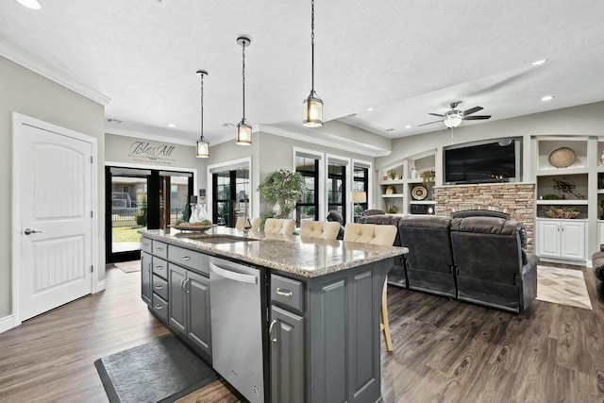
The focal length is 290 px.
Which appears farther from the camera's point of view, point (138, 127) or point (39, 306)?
point (138, 127)

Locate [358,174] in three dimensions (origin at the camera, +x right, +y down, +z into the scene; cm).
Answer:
(162, -79, 845)

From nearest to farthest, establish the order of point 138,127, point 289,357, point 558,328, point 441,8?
point 289,357, point 441,8, point 558,328, point 138,127

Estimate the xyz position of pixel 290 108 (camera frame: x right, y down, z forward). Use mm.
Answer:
(-187, -1481, 4641)

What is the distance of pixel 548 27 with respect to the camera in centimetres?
250

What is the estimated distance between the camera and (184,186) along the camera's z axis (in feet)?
23.0

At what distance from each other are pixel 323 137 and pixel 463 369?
5.35 metres

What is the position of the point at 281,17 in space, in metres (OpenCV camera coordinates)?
(-0.17, -1.52, 2.41)

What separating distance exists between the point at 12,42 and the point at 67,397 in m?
3.17

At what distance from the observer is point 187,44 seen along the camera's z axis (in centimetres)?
281

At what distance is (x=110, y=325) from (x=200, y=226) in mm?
1306

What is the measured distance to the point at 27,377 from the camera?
6.79 ft

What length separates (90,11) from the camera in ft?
7.59

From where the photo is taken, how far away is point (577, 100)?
209 inches

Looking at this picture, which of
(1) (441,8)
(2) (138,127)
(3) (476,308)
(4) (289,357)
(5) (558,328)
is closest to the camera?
(4) (289,357)

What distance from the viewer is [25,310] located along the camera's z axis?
3043 mm

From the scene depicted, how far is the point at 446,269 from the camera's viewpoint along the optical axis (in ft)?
11.4

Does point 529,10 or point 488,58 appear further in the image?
point 488,58

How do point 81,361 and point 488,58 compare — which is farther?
point 488,58

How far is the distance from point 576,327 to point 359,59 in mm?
3356

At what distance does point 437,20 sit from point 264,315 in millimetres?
2631

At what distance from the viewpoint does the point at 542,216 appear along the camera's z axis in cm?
622

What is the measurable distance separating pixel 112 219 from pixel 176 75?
3864 millimetres
